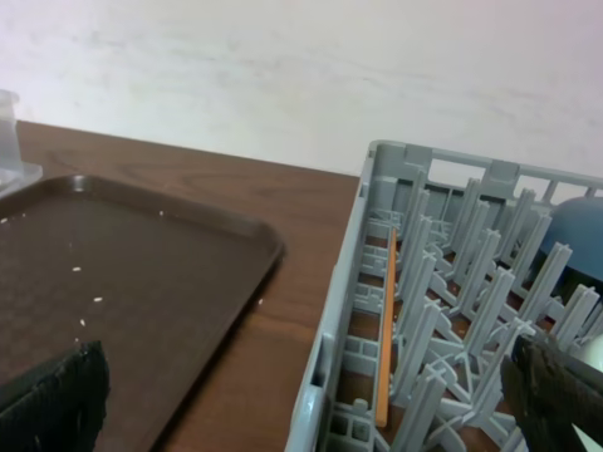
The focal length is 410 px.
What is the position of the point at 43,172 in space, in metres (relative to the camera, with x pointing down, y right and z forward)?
(-0.069, -0.332, 0.518)

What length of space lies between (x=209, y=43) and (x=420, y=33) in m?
0.285

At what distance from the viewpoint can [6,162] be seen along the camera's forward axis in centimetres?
47.8

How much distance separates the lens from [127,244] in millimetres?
406

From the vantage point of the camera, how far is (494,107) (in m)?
0.545

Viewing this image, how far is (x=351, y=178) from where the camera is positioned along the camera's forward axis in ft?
1.989

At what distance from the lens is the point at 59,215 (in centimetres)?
43.6

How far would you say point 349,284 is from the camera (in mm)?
250

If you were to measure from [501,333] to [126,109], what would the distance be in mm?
595

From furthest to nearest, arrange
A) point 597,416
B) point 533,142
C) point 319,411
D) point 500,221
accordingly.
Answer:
point 533,142 > point 500,221 > point 319,411 > point 597,416

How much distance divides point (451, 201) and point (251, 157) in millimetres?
306

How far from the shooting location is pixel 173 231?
433 mm

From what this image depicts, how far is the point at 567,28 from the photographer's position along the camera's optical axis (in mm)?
491

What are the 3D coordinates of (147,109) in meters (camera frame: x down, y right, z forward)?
(-0.180, -0.238, 0.626)

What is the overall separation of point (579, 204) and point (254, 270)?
30.3 centimetres

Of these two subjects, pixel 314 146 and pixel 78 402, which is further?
pixel 314 146

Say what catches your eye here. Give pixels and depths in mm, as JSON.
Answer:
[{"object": "stick", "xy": [386, 328], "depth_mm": 317}]

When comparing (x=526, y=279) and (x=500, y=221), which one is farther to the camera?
(x=500, y=221)
